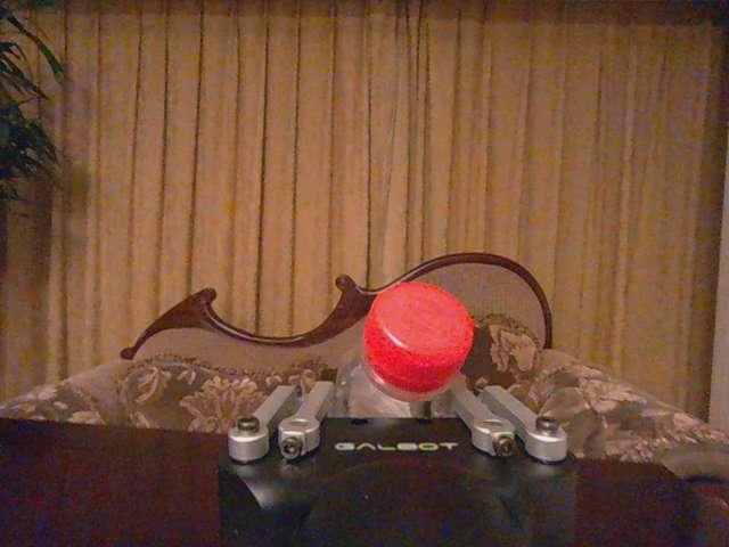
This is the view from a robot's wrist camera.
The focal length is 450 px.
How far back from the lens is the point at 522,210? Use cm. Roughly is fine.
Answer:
223
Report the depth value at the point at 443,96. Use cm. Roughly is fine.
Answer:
223
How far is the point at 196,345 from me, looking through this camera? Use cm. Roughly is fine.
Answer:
172
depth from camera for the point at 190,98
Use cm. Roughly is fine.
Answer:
227
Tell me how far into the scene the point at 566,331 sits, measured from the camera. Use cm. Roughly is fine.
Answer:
226
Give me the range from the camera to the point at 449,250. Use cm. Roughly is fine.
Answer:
223
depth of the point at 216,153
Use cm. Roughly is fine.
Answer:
228
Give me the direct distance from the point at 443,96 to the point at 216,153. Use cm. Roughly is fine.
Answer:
119
